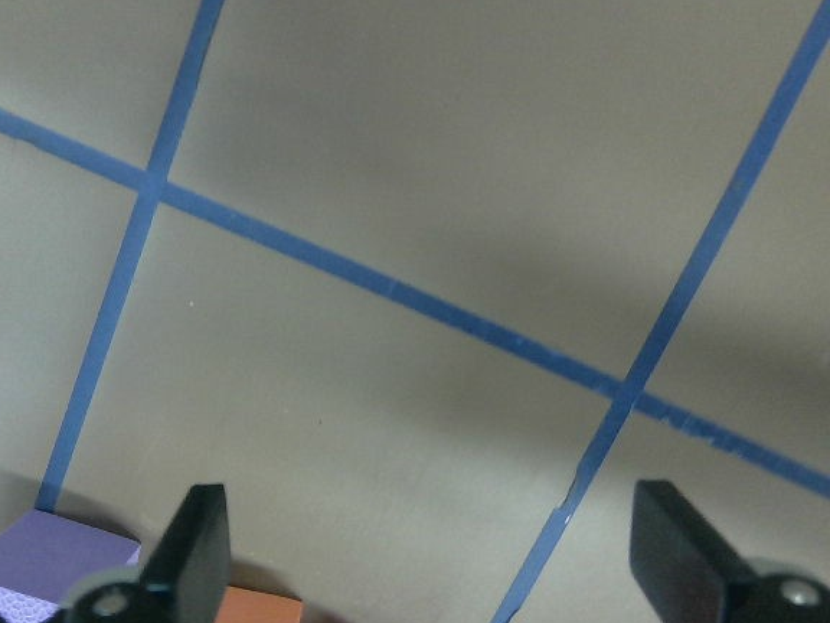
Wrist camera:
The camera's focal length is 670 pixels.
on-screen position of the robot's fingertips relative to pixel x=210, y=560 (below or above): Above.
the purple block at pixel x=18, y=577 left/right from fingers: 17.1 centimetres left.
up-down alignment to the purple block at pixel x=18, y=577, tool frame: 9.4 centimetres down.
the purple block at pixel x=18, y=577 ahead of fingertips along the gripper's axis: 11.1 centimetres.
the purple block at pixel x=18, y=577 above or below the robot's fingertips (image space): Below.
